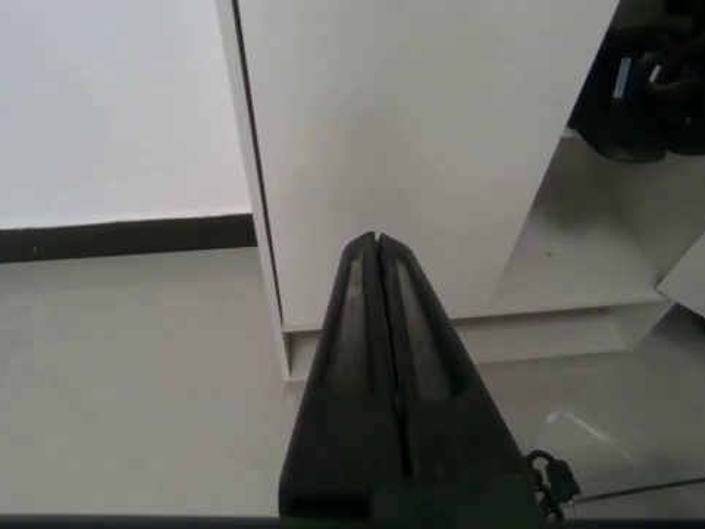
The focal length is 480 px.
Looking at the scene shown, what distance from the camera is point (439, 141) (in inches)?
12.58

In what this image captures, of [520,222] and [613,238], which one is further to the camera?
[613,238]

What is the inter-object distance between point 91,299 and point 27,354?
0.098 meters

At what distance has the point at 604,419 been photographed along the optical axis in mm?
554

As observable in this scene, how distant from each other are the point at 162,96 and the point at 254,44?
0.996 ft

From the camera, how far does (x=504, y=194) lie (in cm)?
36.5

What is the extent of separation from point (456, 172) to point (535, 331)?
337 millimetres

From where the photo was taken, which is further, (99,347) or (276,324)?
(99,347)

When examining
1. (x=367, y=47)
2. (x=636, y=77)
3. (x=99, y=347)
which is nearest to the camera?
(x=367, y=47)

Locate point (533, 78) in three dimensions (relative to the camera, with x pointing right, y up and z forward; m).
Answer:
(0.110, 0.113, 0.293)

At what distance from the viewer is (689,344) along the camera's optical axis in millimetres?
617

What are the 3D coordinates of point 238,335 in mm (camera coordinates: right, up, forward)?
(-142, -88, 590)

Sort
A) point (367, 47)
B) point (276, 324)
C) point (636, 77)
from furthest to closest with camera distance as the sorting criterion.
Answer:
point (276, 324)
point (636, 77)
point (367, 47)

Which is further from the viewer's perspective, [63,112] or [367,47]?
[63,112]

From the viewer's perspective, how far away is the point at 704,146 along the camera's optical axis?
0.345 meters

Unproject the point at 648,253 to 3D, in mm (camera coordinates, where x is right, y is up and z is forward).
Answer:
(327, 12, 536)

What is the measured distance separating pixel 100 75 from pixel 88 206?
181mm

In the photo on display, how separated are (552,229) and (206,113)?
41.3 centimetres

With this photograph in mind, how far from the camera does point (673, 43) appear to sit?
339 mm

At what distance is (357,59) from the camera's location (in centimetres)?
26.9

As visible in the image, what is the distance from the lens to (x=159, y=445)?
1.671ft

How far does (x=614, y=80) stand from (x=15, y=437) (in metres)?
0.670

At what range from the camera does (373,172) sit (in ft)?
1.088
